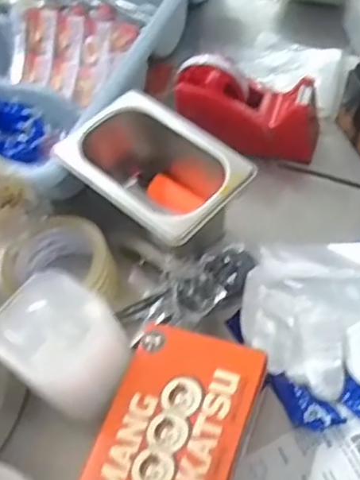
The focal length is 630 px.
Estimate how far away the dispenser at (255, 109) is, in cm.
70.0
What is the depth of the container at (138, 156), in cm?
63.7
